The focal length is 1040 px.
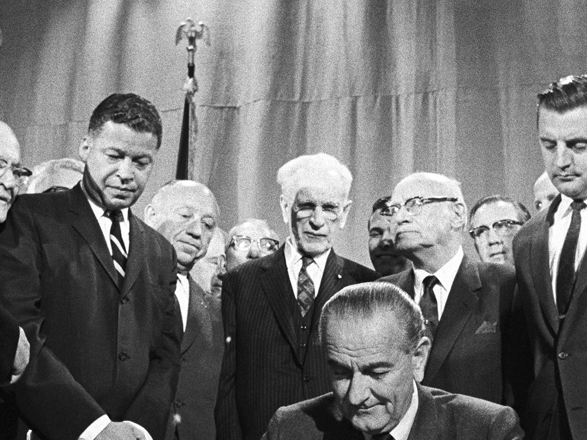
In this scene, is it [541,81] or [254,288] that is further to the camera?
[541,81]

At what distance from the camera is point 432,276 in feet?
10.3

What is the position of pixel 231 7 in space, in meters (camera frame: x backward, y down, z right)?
(-6.28, -1.27, -0.37)

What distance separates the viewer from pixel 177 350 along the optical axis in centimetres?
306

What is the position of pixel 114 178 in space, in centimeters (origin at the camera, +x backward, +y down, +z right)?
(-298, -12, -51)

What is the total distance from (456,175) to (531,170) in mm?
390

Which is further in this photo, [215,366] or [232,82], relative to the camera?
[232,82]

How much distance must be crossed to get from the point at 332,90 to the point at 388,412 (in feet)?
13.1

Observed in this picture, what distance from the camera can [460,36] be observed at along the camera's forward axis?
18.9 ft

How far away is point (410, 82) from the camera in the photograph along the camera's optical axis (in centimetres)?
577

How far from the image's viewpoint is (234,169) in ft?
19.5

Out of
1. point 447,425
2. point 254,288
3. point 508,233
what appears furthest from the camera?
point 508,233

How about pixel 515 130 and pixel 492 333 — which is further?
pixel 515 130

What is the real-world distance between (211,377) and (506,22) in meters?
3.03

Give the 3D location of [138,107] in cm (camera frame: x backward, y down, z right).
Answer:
(-307, -33, -45)

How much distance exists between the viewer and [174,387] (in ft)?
9.72

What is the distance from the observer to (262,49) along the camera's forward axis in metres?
6.12

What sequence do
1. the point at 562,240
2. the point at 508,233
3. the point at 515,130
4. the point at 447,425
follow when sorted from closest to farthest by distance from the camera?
the point at 447,425 → the point at 562,240 → the point at 508,233 → the point at 515,130

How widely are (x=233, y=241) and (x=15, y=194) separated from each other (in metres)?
1.22

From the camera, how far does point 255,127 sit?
5966mm

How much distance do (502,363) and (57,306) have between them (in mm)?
1262

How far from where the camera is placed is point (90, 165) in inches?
120

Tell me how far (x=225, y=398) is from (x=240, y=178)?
2.75 meters
